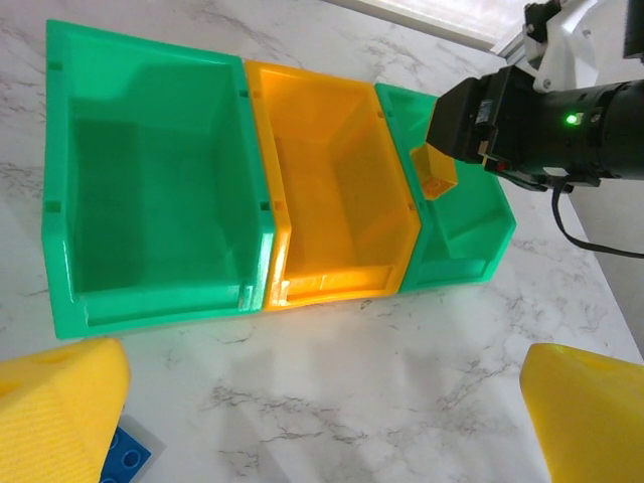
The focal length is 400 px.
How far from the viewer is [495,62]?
0.661 m

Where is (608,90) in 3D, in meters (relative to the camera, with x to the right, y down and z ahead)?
(0.164, -0.086, 0.223)

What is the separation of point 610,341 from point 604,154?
1.286ft

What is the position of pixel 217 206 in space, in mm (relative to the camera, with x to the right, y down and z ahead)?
(-83, -27, 317)

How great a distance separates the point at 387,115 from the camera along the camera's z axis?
340mm

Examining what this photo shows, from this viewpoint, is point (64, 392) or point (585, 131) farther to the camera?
point (585, 131)

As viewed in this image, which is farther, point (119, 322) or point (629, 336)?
point (629, 336)

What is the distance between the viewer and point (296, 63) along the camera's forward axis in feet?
1.414

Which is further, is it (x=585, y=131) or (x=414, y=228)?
(x=414, y=228)

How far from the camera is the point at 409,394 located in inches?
13.17

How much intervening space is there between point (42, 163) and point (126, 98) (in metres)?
0.074

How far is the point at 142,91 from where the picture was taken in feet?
0.934

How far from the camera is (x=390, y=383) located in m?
0.331

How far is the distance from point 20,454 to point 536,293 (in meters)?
0.508

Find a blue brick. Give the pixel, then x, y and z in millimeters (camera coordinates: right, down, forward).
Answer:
(129,457), at (-106, 121, 216)

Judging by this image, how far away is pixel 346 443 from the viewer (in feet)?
0.964

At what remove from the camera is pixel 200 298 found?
0.247 metres

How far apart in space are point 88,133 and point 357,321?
0.851ft
